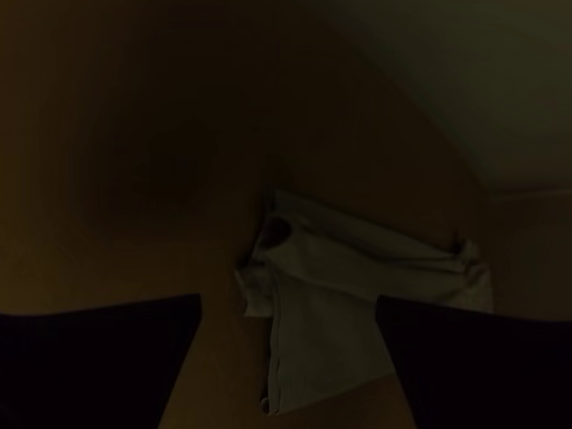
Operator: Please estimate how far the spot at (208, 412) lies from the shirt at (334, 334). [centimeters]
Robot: roughly 12.1 cm
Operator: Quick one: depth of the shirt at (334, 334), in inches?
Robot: roughly 9.3 in
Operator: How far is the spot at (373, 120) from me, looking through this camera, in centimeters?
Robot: roughly 34.0 cm
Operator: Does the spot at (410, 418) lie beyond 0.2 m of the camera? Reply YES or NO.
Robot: YES
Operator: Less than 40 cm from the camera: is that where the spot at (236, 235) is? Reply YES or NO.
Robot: YES
